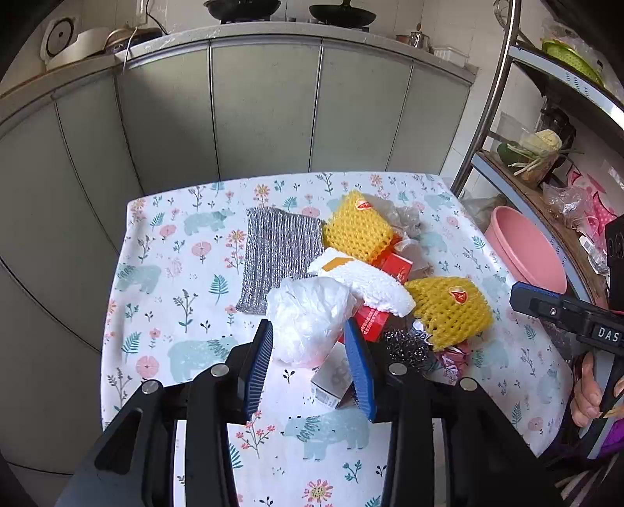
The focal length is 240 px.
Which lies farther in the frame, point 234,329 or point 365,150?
point 365,150

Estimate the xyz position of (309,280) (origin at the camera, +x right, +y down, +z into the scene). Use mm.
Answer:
(-1, 11, 171)

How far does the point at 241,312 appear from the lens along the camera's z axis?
0.203 m

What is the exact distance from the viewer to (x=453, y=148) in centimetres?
100.6

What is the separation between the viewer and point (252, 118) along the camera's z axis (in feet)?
2.531

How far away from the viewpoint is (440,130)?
3.077ft

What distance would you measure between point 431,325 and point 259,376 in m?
0.119

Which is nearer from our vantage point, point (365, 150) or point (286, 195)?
point (286, 195)

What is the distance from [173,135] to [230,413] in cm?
100.2

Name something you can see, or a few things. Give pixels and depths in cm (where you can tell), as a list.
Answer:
- crumpled white plastic bag [307,316]: 15.6 cm
- black scourer [405,346]: 15.9 cm
- silver-grey mesh cloth [277,254]
- small carton [332,378]: 13.8 cm
- white foam net [366,279]
- bucket [523,254]

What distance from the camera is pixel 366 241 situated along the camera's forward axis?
0.694ft

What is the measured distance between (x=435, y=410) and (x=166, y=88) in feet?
3.327

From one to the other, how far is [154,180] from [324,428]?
3.608 feet

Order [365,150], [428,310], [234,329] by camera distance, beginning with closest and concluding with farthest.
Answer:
[428,310]
[234,329]
[365,150]

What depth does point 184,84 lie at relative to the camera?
0.581m

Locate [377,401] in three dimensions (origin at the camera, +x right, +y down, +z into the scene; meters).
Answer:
(0.022, 0.044, 0.067)

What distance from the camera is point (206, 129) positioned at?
754mm

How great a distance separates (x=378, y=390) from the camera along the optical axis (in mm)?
71
